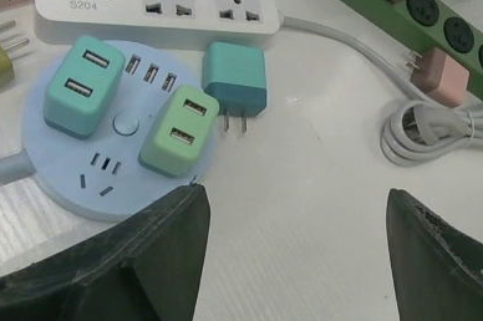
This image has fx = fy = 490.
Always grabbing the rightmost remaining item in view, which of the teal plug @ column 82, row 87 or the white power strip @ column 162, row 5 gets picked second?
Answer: the teal plug
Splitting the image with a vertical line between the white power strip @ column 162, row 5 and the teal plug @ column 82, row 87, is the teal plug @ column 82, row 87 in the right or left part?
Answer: left
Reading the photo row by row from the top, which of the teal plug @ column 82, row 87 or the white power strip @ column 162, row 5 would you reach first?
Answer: the white power strip
